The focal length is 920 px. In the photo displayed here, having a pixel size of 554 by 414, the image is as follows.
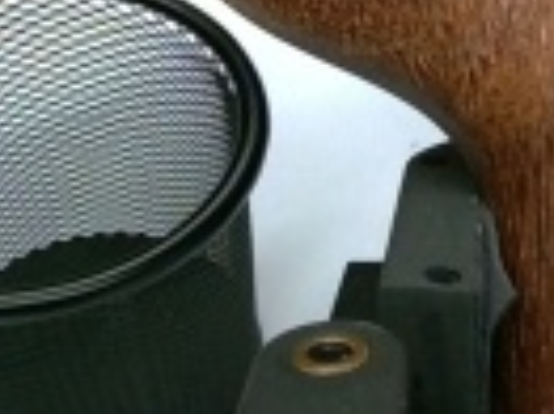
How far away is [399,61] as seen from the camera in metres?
0.10

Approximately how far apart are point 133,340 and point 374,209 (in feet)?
0.42

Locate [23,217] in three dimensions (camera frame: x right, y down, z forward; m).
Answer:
(-0.064, 0.003, 0.269)

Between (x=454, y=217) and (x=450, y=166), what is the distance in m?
0.02

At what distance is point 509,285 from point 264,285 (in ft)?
0.64

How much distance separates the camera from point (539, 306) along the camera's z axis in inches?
3.54

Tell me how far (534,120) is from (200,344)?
13.2 centimetres

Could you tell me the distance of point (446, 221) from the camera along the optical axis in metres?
0.09

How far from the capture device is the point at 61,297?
6.57 inches

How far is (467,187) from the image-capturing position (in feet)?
0.33

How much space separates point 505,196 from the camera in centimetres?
9.4

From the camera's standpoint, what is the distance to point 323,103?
33.3 centimetres

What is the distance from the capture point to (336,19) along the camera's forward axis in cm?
9.9

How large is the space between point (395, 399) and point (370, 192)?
0.24 m

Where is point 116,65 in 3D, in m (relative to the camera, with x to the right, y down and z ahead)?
(-0.036, -0.033, 0.233)

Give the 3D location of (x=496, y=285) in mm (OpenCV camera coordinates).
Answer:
(22, 8, 91)

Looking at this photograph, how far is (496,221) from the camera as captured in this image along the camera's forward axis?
0.10 metres

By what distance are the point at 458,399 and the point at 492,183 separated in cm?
2.6
